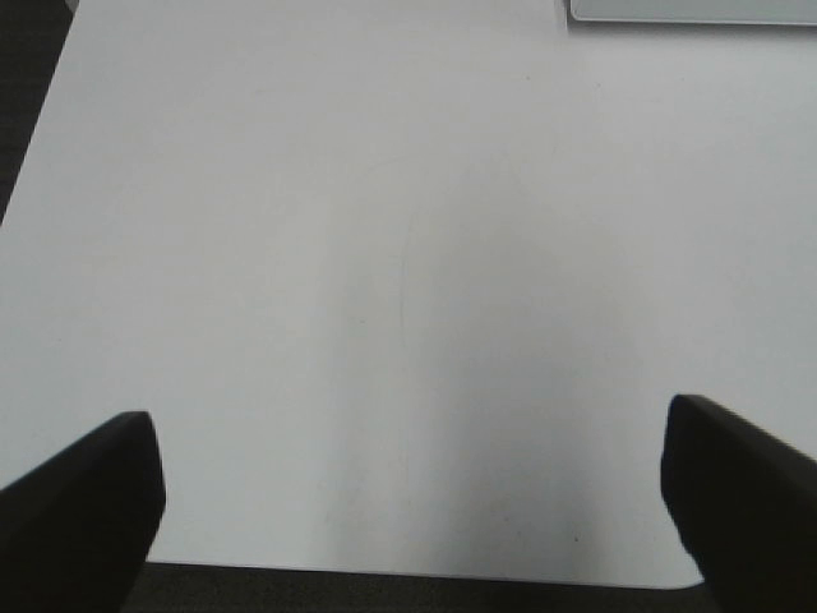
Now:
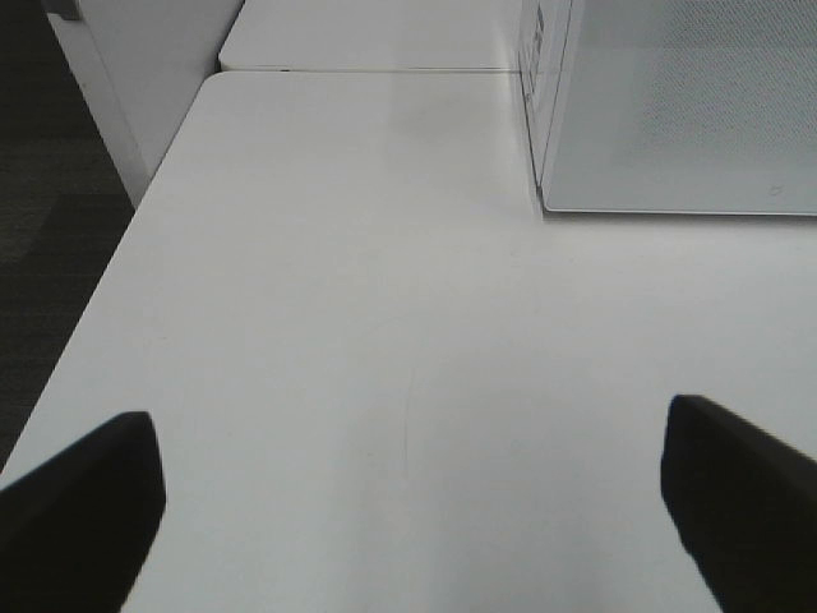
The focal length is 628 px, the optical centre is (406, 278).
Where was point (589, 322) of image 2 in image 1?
[613, 168]
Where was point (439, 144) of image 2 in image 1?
out of view
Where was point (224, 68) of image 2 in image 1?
out of view
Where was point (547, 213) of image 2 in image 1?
[572, 23]
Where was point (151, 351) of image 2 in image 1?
[105, 203]
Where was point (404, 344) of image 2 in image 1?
[397, 196]
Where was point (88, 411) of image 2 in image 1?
[42, 274]
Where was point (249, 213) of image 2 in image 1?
[207, 23]
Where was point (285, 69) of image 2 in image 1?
out of view
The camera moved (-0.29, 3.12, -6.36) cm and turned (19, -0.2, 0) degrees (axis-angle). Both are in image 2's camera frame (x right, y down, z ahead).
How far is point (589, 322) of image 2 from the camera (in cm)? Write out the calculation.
In image 1: (613, 168)
Lens distortion: small
With the camera's turn undone = (613, 168) rotated by (-19, 0.2, 0) degrees = (615, 378)
Shift in y = 378 - 322 = 56 px
Pixels from centre = 378 - 278 = 100 px
Depth = (focal length * move down - pixels from centre * move ahead) / shift = (628 * 3.12 - 100 * (-6.36)) / 56 = (1959.36 - (-636)) / 56 = 2595.36 / 56 = 46.3 cm
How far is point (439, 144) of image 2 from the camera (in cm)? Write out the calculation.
In image 1: out of view, so can't triangulate
Depth by eye: about 60.7 cm
